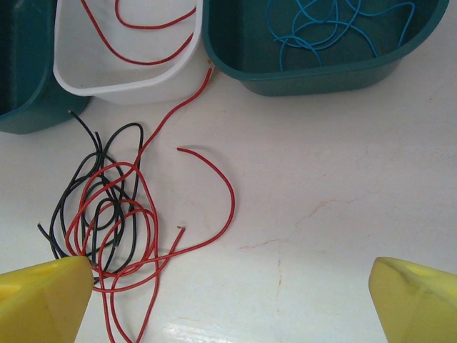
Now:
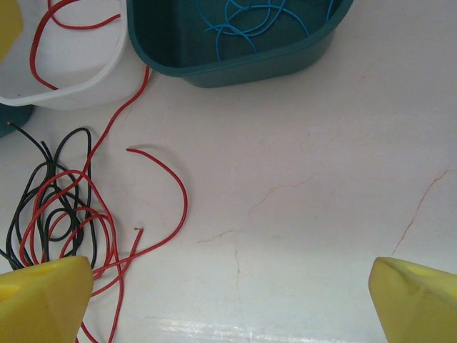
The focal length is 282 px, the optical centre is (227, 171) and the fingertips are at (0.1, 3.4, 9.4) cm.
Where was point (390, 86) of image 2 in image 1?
out of view
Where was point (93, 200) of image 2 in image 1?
[138, 194]
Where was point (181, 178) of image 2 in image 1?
[230, 181]
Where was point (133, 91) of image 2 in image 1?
[191, 93]
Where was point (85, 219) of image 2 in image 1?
[128, 212]
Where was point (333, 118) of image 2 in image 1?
[395, 137]
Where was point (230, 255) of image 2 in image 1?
[273, 265]
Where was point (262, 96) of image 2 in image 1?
[321, 109]
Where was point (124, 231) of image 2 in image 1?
[166, 229]
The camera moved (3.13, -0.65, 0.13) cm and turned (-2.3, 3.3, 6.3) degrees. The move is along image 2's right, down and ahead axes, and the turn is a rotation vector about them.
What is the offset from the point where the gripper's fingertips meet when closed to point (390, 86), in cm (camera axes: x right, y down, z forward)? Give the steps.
In image 1: out of view, so can't triangulate
Estimated depth ≈ 21.8 cm
Right of the camera ≈ 12.8 cm
Down from the camera ≈ -6.6 cm
Offset = (right, down, depth) − fingertips = (12.8, -6.6, 21.8) − (0.1, 3.4, 9.4) = (12.7, -10.0, 12.4) cm
Between the fingers? no
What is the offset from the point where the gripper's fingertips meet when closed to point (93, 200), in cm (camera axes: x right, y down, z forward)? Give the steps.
In image 1: (138, 194)
Lens distortion: small
Without the rotation = (138, 194) rotated by (2.3, -3.3, -6.3) degrees = (123, 194)
Shift in x = 123 − 93 = 30 px
Pixels from centre = 123 − 227 = -104 px
Depth = (focal length × move right − pixels from centre × move ahead) / shift = (282 × 3.13 − (-104) × 0.13) / 30 = (882.66 − (-13.52)) / 30 = 896.18 / 30 = 29.9 cm
Right of the camera = (x − centre x) × depth / focal length = (93 − 227) × 29.9 / 282 = -14.2 cm
Down from the camera = (y − centre y) × depth / focal length = (200 − 171) × 29.9 / 282 = 3.1 cm
Offset = (right, down, depth) − fingertips = (-14.2, 3.1, 29.9) − (0.1, 3.4, 9.4) = (-14.3, -0.3, 20.5) cm
Between the fingers? no
